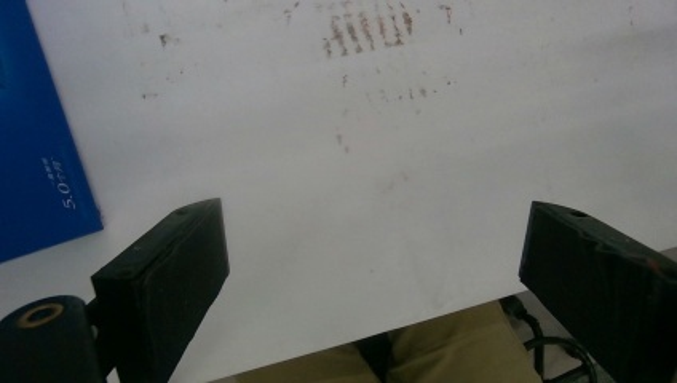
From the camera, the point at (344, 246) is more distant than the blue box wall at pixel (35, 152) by 7 cm.
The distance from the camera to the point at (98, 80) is 24 cm.
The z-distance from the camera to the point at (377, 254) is 28 cm.
